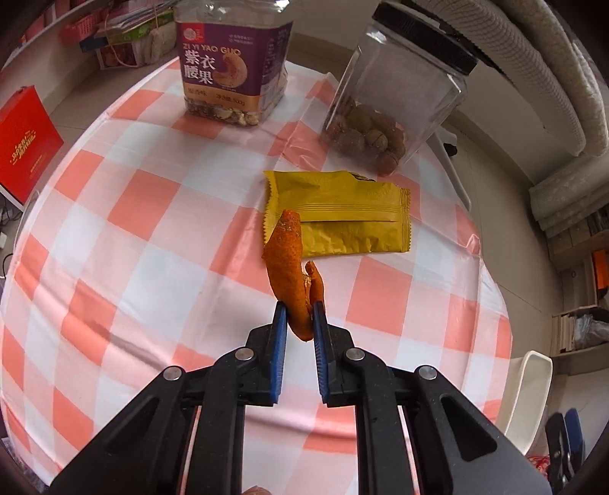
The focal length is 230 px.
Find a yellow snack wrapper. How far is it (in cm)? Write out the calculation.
Position in the image: (349, 213)
Opposite edges: (336, 171), (336, 254)
Size in pixels = 254 − 171 = 83 px
Actual size ≈ 6.9 cm
Depth = focal length × actual size ÷ size in pixels = 230 × 6.9 ÷ 83 = 19.1 cm
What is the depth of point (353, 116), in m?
0.183
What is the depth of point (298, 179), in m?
0.182
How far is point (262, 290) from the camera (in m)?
0.164
